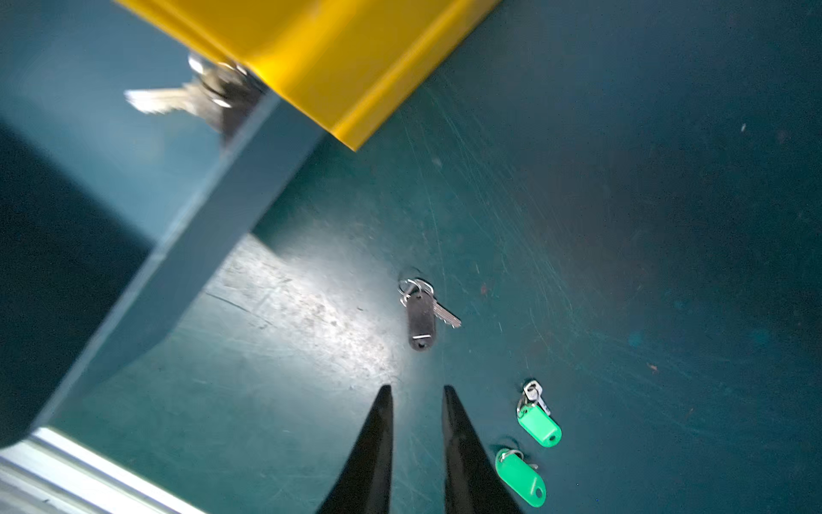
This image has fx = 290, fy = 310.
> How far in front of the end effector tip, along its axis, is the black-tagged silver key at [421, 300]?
Approx. 13 cm
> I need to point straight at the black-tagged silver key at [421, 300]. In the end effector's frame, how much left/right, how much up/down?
1 cm to the right and 5 cm down
